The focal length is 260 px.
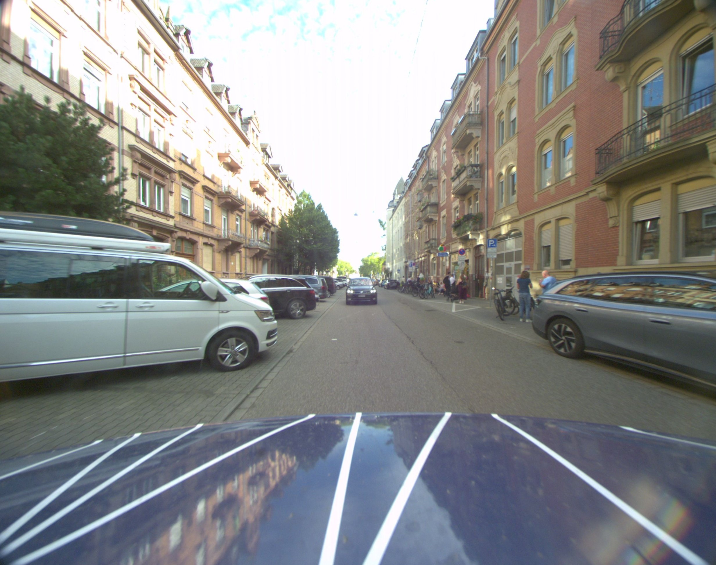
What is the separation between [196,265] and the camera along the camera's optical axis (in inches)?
770

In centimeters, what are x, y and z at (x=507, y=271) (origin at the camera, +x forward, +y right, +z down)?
(1485, 845, -63)

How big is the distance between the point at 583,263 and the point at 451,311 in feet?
17.1

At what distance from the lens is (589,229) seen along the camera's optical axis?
9.25 meters

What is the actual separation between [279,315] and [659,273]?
36.6ft

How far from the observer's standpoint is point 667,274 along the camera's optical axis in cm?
675

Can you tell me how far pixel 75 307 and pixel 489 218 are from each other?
18087 mm

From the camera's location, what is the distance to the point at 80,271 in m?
3.45

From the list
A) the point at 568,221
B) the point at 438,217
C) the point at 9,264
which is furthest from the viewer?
the point at 438,217

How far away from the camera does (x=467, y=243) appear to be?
64.5 feet

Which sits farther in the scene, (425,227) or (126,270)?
(425,227)

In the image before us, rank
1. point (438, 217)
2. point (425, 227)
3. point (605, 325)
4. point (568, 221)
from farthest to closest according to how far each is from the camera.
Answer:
1. point (425, 227)
2. point (438, 217)
3. point (568, 221)
4. point (605, 325)

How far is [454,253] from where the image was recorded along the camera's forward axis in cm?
2209

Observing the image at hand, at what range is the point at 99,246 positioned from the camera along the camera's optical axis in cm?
380

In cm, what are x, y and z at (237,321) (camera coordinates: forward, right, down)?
(435, -198, 64)

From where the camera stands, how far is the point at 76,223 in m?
7.12

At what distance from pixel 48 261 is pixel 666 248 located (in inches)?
490

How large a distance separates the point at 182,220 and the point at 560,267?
21624 millimetres

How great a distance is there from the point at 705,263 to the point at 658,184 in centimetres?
232

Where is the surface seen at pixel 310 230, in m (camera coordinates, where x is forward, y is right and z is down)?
(33.49, -5.99, -6.59)

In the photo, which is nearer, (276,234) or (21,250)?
(21,250)

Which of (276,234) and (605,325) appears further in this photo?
(276,234)

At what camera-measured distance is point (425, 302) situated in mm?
17279
